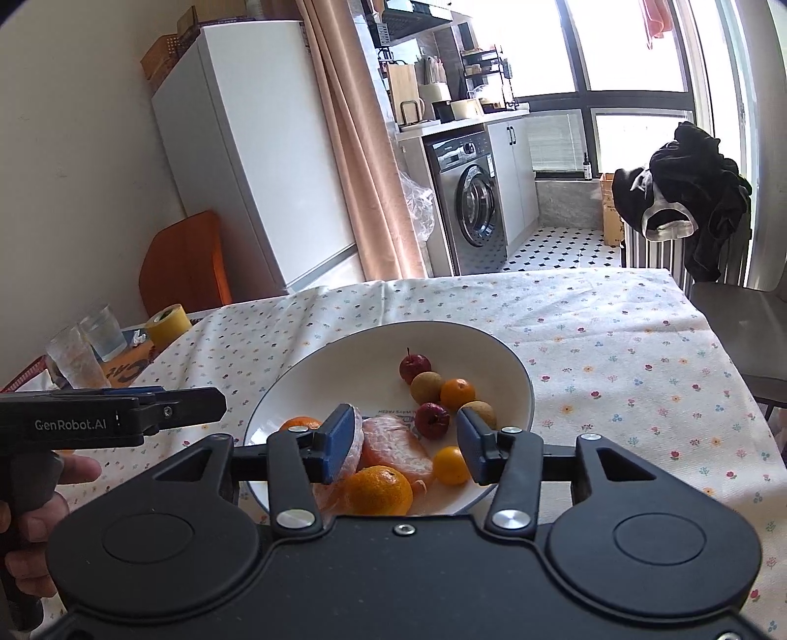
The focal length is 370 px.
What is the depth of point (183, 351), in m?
0.491
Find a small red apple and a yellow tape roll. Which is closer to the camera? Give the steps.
Small red apple: pixel (433, 421), depth ≈ 24.8 cm
Yellow tape roll: pixel (170, 323), depth ≈ 52.8 cm
Compare the depths: 24.8 < 52.8
Closer: small red apple
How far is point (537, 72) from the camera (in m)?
2.116
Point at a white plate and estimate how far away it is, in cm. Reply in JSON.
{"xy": [356, 369], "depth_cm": 32.5}
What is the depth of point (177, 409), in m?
0.165
